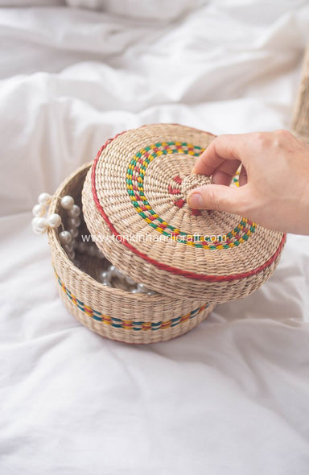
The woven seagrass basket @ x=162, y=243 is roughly 176 millimeters across.
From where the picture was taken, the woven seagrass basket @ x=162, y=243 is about 538 millimeters away.
